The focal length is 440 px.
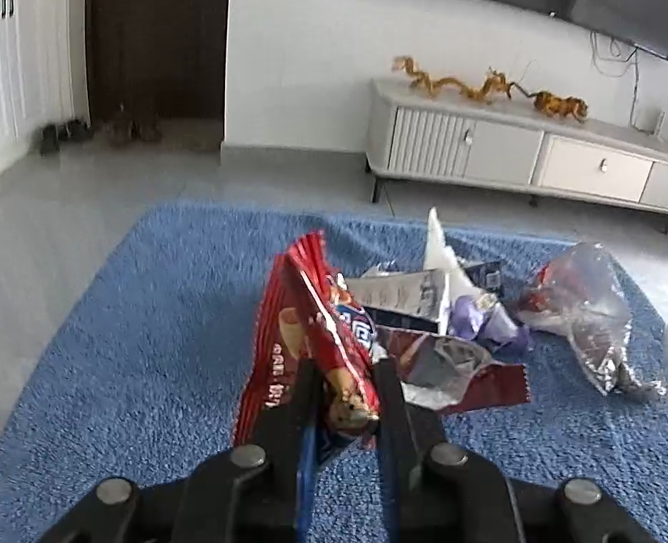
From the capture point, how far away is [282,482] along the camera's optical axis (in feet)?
0.241

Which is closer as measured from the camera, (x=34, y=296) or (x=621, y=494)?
(x=621, y=494)

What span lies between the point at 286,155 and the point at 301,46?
1.548 feet

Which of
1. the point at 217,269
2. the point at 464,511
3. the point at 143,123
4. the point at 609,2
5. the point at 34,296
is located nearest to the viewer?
the point at 464,511

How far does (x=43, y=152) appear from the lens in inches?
74.44

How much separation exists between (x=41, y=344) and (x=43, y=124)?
169.0 centimetres

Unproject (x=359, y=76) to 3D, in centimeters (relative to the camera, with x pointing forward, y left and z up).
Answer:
(160.3, -9.5, 76.6)

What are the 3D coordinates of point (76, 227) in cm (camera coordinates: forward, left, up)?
(135.1, 91.0, 14.7)

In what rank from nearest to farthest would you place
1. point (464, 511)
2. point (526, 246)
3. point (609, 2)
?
point (464, 511), point (526, 246), point (609, 2)

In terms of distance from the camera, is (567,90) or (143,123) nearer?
(567,90)

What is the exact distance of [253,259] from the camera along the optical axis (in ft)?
1.422

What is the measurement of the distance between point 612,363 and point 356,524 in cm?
24.3

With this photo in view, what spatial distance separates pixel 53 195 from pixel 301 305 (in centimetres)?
184.6

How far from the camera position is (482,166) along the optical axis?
155.2 cm

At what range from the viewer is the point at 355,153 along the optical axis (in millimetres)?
1819

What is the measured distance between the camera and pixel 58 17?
1.702 m

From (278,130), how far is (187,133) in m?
0.640

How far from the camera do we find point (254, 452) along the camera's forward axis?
0.077 metres

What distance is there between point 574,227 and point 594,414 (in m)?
1.625

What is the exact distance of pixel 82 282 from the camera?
1118 millimetres

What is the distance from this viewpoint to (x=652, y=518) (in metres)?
0.214

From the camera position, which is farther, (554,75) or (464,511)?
(554,75)

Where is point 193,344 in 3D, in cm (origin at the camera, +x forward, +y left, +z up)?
(33.3, 11.1, -5.8)
